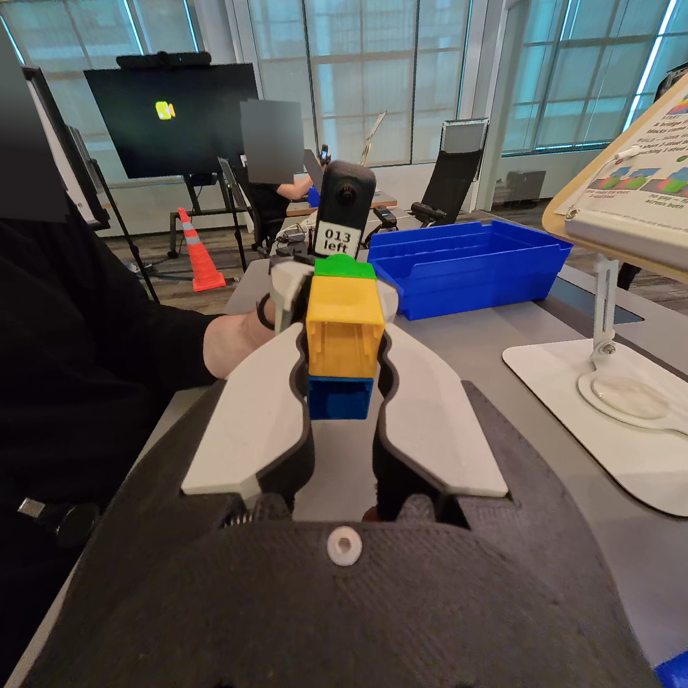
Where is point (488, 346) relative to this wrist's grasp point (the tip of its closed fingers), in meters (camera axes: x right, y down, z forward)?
(0.206, 0.011, 0.268)

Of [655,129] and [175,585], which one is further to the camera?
[655,129]

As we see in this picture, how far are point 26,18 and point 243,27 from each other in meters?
2.601

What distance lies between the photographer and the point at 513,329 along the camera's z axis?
447mm

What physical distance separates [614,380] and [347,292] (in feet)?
1.199

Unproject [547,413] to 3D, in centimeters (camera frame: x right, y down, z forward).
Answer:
(21.6, 7.4, 30.6)

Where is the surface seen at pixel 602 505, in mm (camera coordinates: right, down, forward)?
(203, 126, 227)

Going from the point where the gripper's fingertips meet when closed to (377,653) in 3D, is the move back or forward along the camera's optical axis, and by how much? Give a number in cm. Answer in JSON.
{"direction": "back", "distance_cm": 10.6}

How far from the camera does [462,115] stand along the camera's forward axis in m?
4.503

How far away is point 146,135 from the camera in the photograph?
3.226 meters

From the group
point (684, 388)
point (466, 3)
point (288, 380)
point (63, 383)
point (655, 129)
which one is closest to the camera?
point (288, 380)

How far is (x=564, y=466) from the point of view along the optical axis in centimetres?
25.6

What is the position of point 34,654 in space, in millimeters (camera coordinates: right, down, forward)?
(-189, 190, 176)

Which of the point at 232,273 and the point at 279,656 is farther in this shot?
the point at 232,273

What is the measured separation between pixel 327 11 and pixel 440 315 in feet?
17.951

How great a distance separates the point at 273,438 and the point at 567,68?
21.330 ft

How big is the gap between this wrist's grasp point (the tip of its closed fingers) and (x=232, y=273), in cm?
334.5

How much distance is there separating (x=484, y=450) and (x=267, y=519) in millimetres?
53

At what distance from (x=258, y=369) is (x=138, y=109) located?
4.496 m

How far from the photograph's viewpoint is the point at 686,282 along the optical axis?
0.214 m

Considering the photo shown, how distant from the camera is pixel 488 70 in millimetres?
4041

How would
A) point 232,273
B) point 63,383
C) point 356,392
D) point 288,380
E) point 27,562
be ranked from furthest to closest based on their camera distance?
point 232,273 > point 63,383 > point 27,562 > point 356,392 > point 288,380

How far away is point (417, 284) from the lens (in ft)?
1.459

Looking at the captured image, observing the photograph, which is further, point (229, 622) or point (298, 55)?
point (298, 55)

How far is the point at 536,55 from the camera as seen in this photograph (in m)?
4.008

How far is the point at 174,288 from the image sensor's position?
2863 millimetres

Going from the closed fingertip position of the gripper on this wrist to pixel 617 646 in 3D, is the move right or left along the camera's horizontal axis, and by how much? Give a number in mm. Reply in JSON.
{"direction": "right", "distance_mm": 40}
